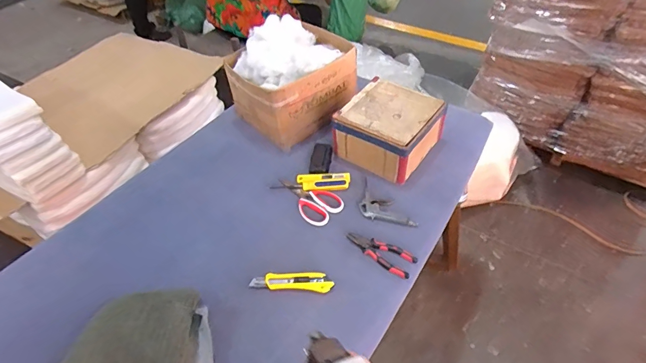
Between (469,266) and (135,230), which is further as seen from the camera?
(469,266)

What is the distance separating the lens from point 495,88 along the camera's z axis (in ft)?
6.33

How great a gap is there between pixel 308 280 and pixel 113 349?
365 millimetres

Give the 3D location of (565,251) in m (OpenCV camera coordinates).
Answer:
(1.051, 0.305, 1.699)

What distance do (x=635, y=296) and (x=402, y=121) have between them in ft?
4.27

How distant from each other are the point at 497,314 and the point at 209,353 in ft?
3.88

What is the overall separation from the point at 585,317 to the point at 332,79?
131.4cm

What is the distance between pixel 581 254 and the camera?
1685 mm

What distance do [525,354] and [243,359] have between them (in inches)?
43.75

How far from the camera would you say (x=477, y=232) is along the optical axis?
1766 mm

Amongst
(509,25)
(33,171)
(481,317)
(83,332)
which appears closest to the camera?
(83,332)

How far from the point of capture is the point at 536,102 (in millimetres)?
1837

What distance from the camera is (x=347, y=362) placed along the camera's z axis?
0.32 metres

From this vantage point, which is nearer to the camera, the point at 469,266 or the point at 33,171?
the point at 33,171

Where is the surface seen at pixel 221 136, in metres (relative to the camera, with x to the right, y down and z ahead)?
(-0.298, -0.133, 1.149)

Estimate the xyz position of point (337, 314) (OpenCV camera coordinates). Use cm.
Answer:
(3.0, 26.3, 77.3)

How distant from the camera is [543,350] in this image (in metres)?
1.38

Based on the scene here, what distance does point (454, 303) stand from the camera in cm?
154.4

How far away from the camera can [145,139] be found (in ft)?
5.50

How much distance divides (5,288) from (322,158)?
30.50 inches

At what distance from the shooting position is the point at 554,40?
1.64 meters

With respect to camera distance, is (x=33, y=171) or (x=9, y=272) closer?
(x=9, y=272)

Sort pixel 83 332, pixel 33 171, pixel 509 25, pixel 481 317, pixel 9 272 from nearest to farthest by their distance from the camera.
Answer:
pixel 83 332, pixel 9 272, pixel 33 171, pixel 481 317, pixel 509 25
